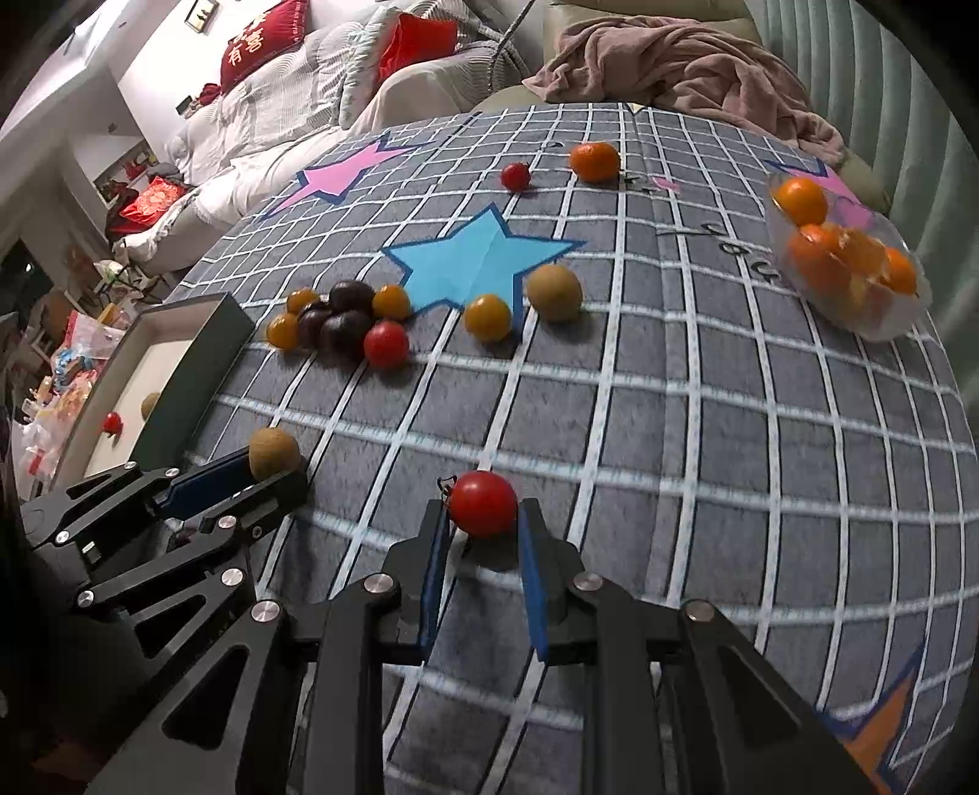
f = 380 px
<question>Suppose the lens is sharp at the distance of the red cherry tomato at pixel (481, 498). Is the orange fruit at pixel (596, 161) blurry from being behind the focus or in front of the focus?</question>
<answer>Behind the focus</answer>
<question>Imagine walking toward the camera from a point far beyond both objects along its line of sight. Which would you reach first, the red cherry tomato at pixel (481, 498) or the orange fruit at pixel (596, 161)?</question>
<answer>The orange fruit</answer>
